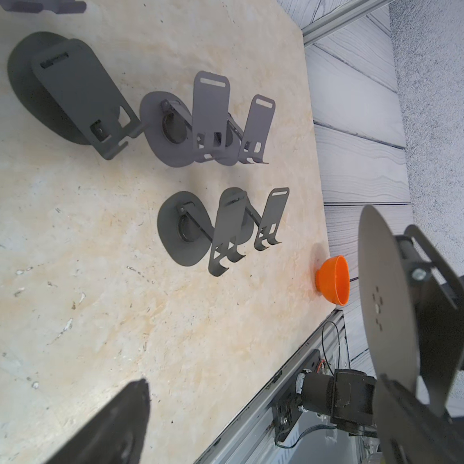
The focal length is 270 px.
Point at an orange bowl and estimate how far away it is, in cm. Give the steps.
Pixel: (333, 279)
Endpoints: (331, 302), (332, 257)
Apparent size = √((332 - 331)² + (302 - 257)²) = 45 px
Real size ≈ 9.7 cm
Depth = focal length · real size / apparent size = 270 · 9.7 / 45 = 58.2 cm
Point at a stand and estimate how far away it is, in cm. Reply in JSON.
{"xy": [387, 304], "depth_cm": 11.0}
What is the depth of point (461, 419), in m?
0.104
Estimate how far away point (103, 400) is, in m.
0.240
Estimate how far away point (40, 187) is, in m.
0.214
